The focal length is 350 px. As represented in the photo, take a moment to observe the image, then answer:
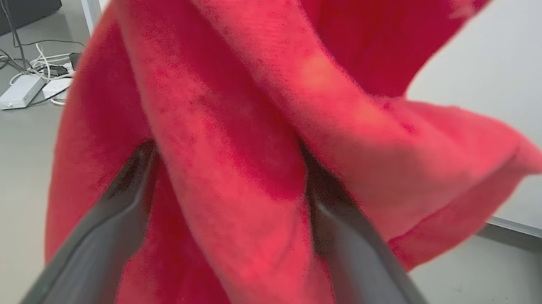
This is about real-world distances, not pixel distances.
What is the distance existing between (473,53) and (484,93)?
0.07 meters

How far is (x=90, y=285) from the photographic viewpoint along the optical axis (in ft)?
0.21

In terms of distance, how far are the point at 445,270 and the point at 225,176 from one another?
28.44 inches

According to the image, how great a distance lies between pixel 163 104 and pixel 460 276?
0.74 metres

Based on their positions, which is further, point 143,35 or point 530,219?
point 530,219

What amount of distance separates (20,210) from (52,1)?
164.5 cm

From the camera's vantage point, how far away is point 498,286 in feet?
2.19

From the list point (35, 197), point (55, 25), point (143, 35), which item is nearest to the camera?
point (143, 35)

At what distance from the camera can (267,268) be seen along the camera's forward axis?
88 millimetres

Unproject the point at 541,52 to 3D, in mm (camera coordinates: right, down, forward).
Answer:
(367, -136, 499)

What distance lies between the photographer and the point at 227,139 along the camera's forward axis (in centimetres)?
8.2

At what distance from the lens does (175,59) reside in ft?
0.25

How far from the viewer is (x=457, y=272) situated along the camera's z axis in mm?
686

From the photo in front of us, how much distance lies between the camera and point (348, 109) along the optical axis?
81 millimetres

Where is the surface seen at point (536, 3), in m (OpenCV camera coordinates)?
(0.341, -0.192, 0.466)

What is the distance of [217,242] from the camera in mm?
85

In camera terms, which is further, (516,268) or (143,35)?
(516,268)

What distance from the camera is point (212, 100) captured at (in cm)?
8.0

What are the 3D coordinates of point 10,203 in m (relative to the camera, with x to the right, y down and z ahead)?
(-0.604, 0.122, 0.738)

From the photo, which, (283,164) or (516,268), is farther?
(516,268)

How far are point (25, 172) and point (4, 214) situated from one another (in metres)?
0.14

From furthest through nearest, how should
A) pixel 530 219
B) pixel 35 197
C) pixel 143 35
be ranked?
pixel 35 197 → pixel 530 219 → pixel 143 35
